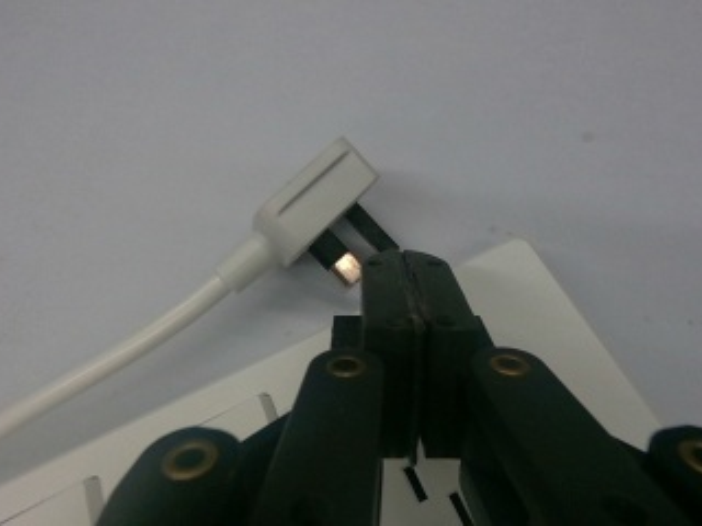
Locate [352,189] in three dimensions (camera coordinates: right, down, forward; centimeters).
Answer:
(0.0, -2.0, 13.3)

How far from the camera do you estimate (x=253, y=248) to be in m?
0.136

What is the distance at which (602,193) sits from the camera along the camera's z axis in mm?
155

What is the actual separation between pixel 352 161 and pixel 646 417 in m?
0.092

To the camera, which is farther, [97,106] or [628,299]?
[97,106]

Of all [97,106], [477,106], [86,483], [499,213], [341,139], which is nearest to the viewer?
[86,483]

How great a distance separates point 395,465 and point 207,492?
4.8 centimetres

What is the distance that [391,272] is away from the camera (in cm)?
9.5

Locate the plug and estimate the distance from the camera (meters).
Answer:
(319, 209), 0.130 meters

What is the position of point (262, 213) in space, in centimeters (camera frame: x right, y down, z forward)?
(-2.3, -1.3, 12.7)

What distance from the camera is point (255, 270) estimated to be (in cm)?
13.7

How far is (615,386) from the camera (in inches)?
4.18

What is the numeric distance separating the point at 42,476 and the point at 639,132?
204 millimetres

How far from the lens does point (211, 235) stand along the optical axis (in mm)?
169

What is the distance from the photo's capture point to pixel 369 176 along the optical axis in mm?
135

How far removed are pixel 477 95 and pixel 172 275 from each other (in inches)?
5.09

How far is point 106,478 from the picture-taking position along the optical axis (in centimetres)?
10.7

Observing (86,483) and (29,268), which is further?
(29,268)
